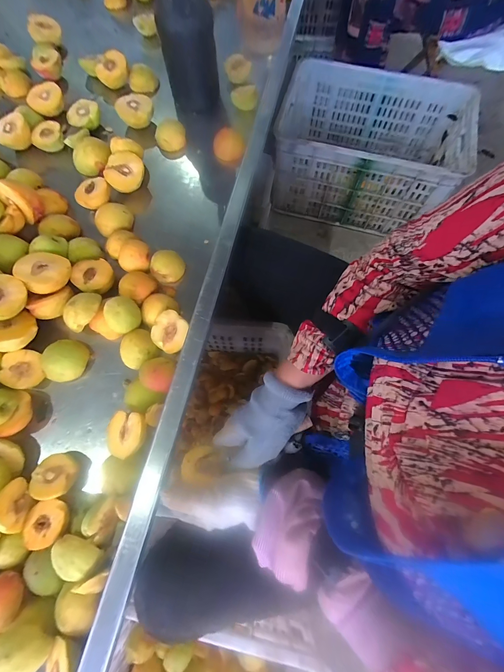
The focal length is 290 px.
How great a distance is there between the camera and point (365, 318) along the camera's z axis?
0.294m

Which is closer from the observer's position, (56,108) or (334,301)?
(334,301)

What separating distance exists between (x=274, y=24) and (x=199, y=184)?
389 mm

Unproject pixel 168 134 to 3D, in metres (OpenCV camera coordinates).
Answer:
(-0.159, -0.383, 0.549)

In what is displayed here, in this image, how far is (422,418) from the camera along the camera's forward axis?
8.17 inches

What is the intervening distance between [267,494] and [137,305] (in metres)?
0.310

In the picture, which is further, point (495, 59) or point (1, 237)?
point (495, 59)

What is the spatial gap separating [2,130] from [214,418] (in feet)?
2.291

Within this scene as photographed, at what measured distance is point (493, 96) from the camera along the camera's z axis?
88.1 cm

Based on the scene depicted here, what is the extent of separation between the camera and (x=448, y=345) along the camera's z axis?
19.2cm

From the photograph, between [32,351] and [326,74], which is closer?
[32,351]

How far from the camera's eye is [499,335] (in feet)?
0.550

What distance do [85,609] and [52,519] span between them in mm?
100

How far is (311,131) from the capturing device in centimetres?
88.5

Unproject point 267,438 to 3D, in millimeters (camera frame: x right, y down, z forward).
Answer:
(16, 111, 311)

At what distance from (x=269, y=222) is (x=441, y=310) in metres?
0.848

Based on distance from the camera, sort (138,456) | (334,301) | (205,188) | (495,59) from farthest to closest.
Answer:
1. (495,59)
2. (205,188)
3. (138,456)
4. (334,301)

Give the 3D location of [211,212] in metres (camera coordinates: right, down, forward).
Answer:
(-0.073, -0.223, 0.521)

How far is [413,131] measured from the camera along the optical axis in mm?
804

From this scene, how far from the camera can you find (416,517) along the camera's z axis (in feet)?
0.619

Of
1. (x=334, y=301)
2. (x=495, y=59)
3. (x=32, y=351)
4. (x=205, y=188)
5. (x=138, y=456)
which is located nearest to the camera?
(x=334, y=301)

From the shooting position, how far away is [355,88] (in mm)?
737

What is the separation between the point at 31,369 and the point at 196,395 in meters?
0.356
